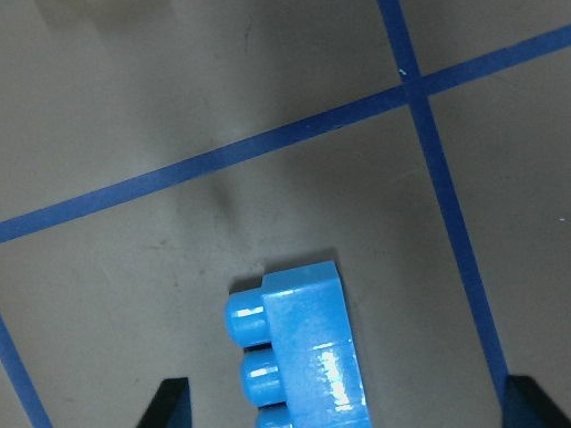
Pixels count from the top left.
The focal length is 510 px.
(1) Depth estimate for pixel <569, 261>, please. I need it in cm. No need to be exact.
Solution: Approximately 26 centimetres.
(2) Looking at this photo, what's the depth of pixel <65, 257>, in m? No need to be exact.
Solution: Approximately 0.26 metres.
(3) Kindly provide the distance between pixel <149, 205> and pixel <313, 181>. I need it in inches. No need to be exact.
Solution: Approximately 3 inches.
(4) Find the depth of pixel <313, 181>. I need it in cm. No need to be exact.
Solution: Approximately 25 centimetres.
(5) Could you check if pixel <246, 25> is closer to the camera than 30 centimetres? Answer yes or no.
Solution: Yes.
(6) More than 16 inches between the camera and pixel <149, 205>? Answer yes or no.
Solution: No.
